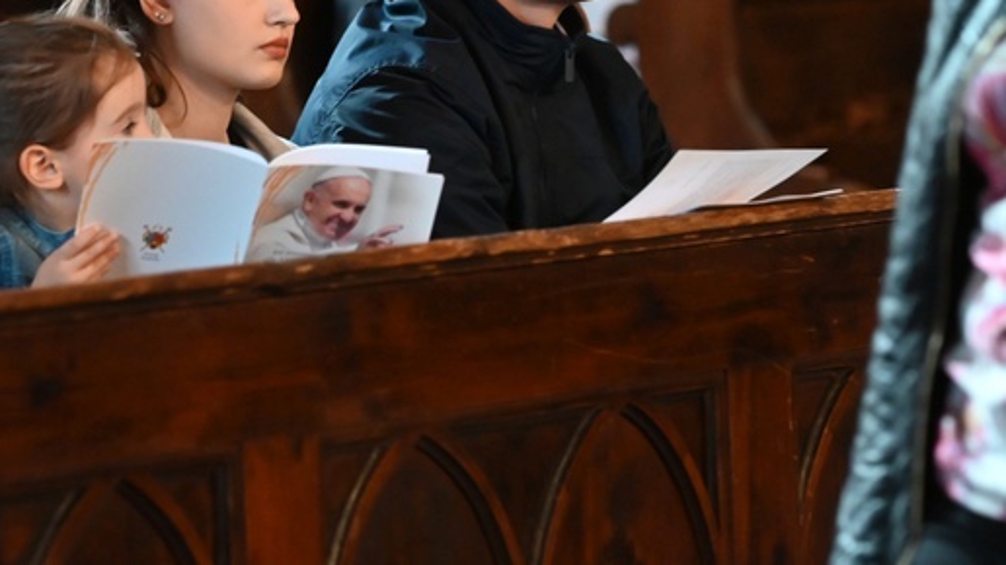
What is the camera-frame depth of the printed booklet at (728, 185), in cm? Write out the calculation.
Edge pixels: (604, 220), (826, 150)
Physical size parallel to the image plane ≈ 27.9 cm
Size in the image = sqrt((826 - 604)^2 + (220 - 150)^2) = 233 px
Focal length ≈ 4570 px
Depth = focal length * physical size / size in the image = 4570 * 27.9 / 233 = 547.2 cm
